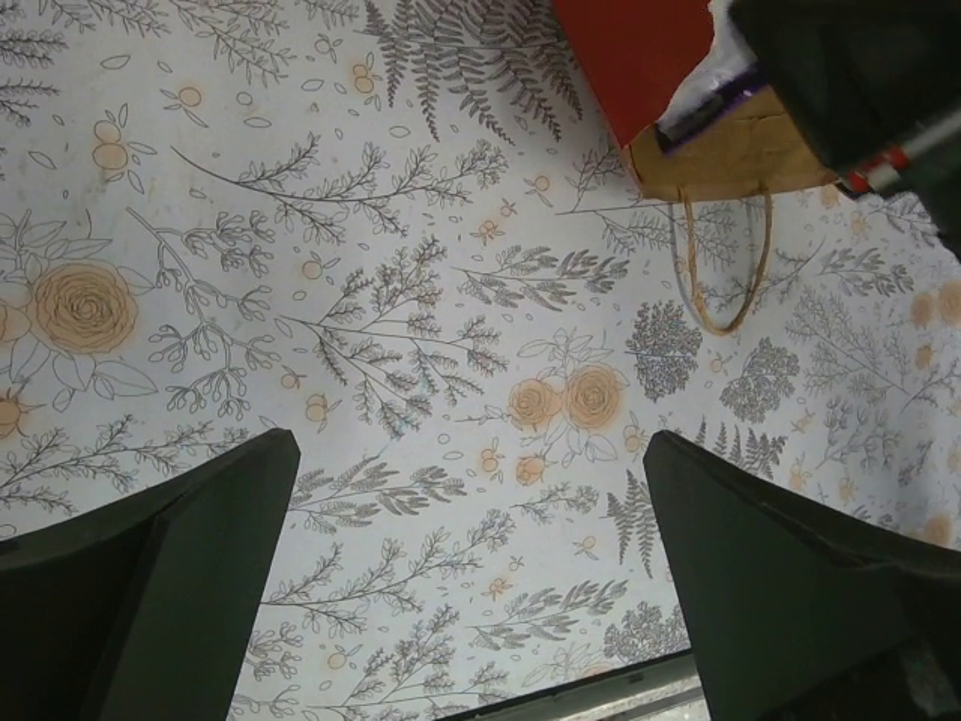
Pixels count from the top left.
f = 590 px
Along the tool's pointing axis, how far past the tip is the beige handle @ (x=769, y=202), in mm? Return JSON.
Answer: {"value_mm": 253}
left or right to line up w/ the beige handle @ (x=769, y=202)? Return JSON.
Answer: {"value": "right"}
